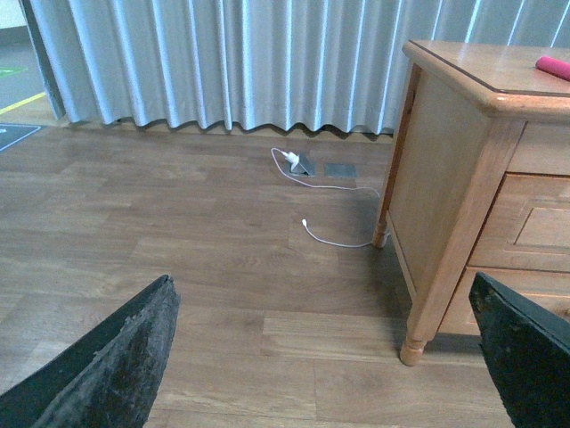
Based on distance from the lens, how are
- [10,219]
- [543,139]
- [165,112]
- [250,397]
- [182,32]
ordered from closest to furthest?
[543,139] < [250,397] < [10,219] < [182,32] < [165,112]

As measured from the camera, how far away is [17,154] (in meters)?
1.41

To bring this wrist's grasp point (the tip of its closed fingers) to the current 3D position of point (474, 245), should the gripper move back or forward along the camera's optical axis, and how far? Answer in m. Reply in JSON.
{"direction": "forward", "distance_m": 0.398}

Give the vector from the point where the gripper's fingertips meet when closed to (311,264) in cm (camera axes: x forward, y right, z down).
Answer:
(84.4, 5.9, 10.2)

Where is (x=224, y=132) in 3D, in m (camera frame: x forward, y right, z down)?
(1.701, -0.288, -0.414)

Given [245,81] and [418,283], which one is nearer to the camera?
[418,283]

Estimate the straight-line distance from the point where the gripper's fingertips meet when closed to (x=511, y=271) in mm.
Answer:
536

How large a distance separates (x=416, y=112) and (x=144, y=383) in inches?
28.65

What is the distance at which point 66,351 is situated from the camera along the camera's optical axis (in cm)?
6.9

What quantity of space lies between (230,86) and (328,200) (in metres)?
0.73

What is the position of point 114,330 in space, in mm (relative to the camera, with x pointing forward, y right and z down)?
(74, -36, 23)

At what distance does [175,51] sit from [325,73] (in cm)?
64.7

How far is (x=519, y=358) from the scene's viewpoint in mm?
79

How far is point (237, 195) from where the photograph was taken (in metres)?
1.22

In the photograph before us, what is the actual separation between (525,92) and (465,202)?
5.64 inches

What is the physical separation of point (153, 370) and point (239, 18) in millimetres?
1569

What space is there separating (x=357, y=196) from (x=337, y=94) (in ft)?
2.06

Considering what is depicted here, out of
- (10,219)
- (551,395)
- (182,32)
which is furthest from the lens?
(182,32)

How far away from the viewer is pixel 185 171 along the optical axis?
1.35m

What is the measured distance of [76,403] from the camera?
0.207 ft

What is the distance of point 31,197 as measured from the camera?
115.1 cm

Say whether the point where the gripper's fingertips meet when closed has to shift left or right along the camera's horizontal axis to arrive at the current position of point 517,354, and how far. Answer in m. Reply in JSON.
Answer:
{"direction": "right", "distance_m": 0.042}

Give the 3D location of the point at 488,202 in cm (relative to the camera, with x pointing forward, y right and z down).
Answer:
(45.5, 26.2, -2.1)

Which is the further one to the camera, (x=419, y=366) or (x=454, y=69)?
(x=419, y=366)

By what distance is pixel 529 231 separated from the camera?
482mm

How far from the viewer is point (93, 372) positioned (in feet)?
0.22

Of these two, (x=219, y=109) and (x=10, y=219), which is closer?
(x=10, y=219)
